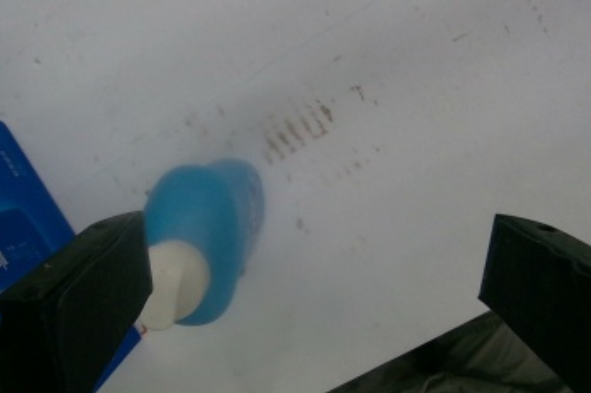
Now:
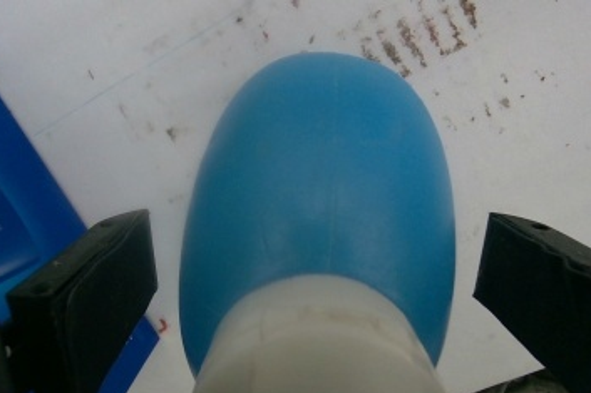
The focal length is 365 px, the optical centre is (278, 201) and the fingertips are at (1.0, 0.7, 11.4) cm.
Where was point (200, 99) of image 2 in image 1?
[165, 171]
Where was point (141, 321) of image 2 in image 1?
[132, 325]
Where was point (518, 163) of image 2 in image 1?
[372, 202]
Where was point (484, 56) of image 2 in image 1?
[340, 137]
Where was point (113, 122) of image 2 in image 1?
[109, 188]
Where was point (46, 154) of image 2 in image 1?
[65, 211]
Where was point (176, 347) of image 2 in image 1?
[154, 344]
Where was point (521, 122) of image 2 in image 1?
[369, 177]
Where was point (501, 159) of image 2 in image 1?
[361, 200]
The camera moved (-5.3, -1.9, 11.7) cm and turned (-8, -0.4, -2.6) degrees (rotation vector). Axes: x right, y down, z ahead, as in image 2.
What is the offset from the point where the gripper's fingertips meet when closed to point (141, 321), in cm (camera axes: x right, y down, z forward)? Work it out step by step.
Match in image 1: (132, 325)
Lens distortion: small
With the camera's turn undone = (132, 325) rotated by (8, 0.4, 2.6) degrees = (136, 264)
Shift in y = 264 - 321 = -57 px
Pixels from centre = 264 - 201 = 63 px
Depth = (focal length × move down - pixels from centre × move ahead) / shift = (365 × (-1.9) - 63 × 11.7) / (-57) = (-693.5 - 737.1) / (-57) = -1430.6 / (-57) = 25.1 cm
Right of the camera ≈ -9.5 cm
Down from the camera ≈ 8.4 cm
Offset = (right, down, depth) - fingertips = (-9.5, 8.4, 25.1) - (1.0, 0.7, 11.4) = (-10.5, 7.7, 13.7) cm
If I closed now, would that point be between the fingertips? no
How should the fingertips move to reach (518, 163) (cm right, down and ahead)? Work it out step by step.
Match in image 1: (372, 202)
Lens distortion: small
With the camera's turn undone = (372, 202) rotated by (8, 0.4, 2.6) degrees = (377, 155)
Shift in x = 377 - 518 = -141 px
Pixels from centre = 377 - 278 = 99 px
Depth = (focal length × move right - pixels from centre × move ahead) / shift = (365 × (-5.3) - 99 × 11.7) / (-141) = (-1934.5 - 1158.3) / (-141) = -3092.8 / (-141) = 21.9 cm
Right of the camera ≈ 14.6 cm
Down from the camera ≈ -2.3 cm
Offset = (right, down, depth) - fingertips = (14.6, -2.3, 21.9) - (1.0, 0.7, 11.4) = (13.6, -3.0, 10.5) cm
If I closed now, would that point be between the fingertips? no
